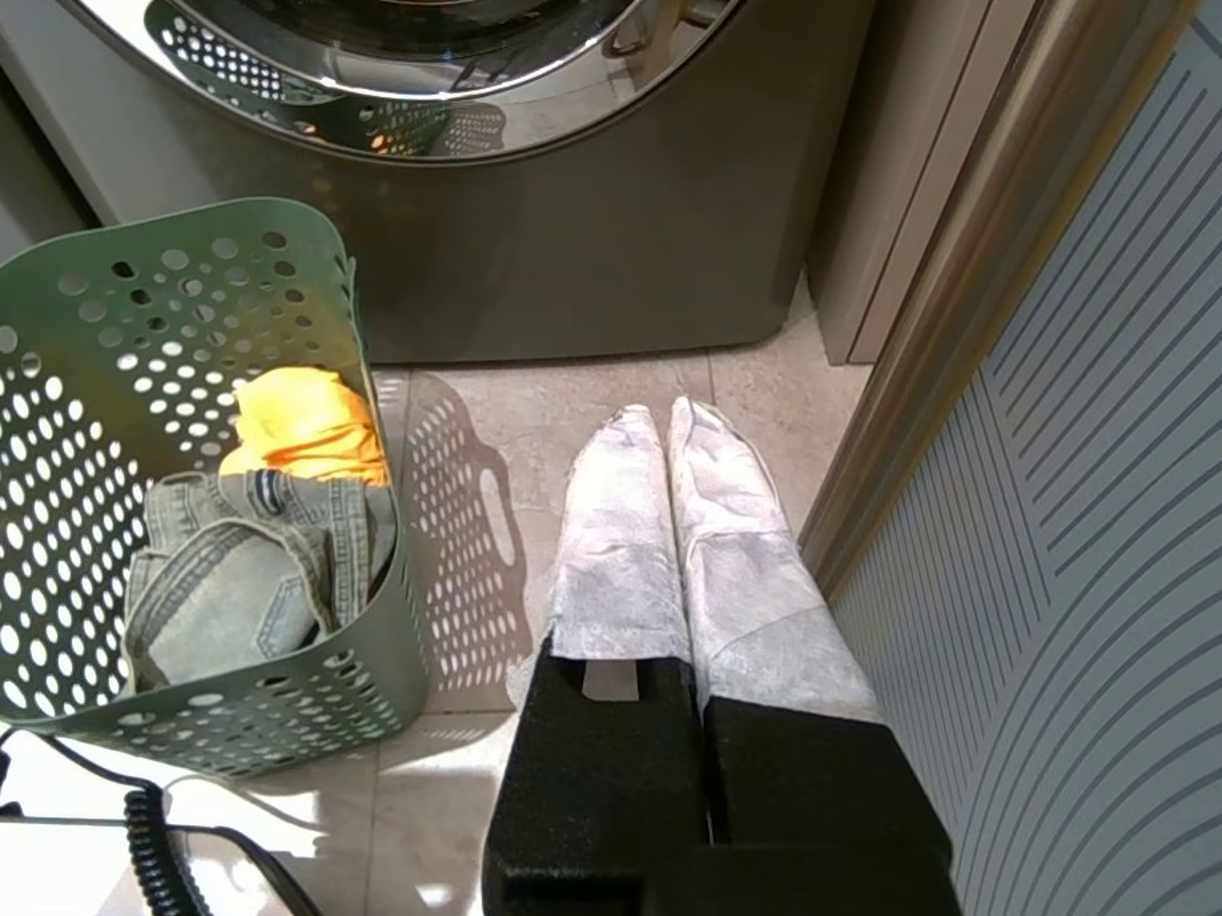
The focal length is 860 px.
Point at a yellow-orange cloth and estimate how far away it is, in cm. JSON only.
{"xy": [302, 429], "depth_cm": 76.2}
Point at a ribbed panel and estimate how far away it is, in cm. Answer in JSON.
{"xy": [1201, 515], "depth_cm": 27.0}
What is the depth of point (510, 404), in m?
0.94
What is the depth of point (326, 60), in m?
0.63
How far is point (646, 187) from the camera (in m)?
0.74
